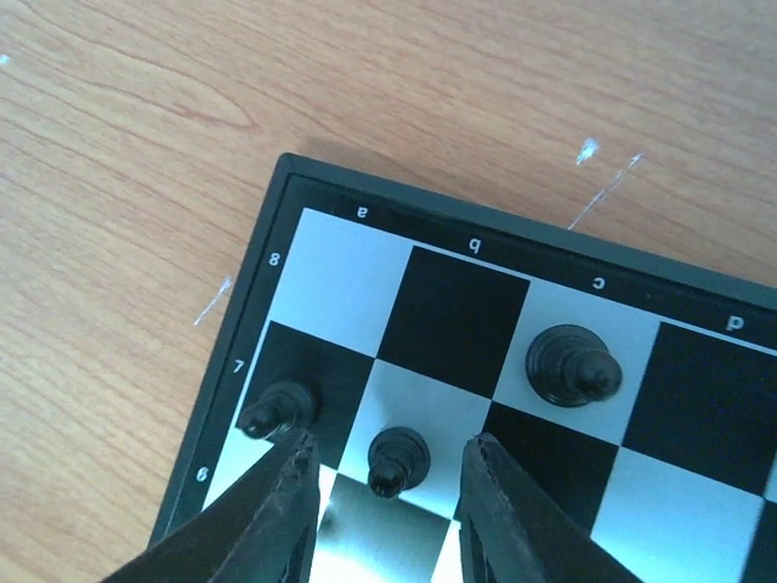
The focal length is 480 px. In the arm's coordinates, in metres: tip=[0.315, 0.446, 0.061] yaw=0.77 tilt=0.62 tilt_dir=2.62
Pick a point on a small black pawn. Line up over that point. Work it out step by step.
Small black pawn: at (397, 456)
Where the gripper would land: (411, 432)
Error right in the picture: about -0.002 m
Error up in the picture: about -0.004 m
Picture right, in the arm's axes = (cos(yaw), sin(yaw)) = (cos(0.77), sin(0.77)) = (0.718, 0.696)
Picture up, in the arm's axes = (-sin(yaw), cos(yaw)) = (-0.696, 0.718)
Move = error right * picture right + error up * picture up = -0.002 * (0.718, 0.696) + (-0.004) * (-0.696, 0.718) = (0.001, -0.004) m
Goal = tip + move = (0.315, 0.446) + (0.001, -0.004) = (0.316, 0.442) m
Length of the move = sqrt(0.001^2 + (-0.004)^2) = 0.004 m
Lined up before the move (within 0.02 m)? 0.004 < 0.02, so yes
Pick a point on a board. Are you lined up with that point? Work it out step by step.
Board: at (395, 298)
Where the gripper would land: (411, 432)
Error right in the picture: about -0.005 m
Error up in the picture: about 0.033 m
Picture right, in the arm's axes = (cos(yaw), sin(yaw)) = (cos(0.77), sin(0.77)) = (0.718, 0.696)
Picture up, in the arm's axes = (-sin(yaw), cos(yaw)) = (-0.696, 0.718)
Move = error right * picture right + error up * picture up = -0.005 * (0.718, 0.696) + 0.033 * (-0.696, 0.718) = (-0.027, 0.020) m
Goal = tip + move = (0.315, 0.446) + (-0.027, 0.020) = (0.288, 0.466) m
Length of the move = sqrt((-0.027)^2 + 0.020^2) = 0.034 m
Lined up (within 0.02 m)? 0.034 >= 0.02, so no
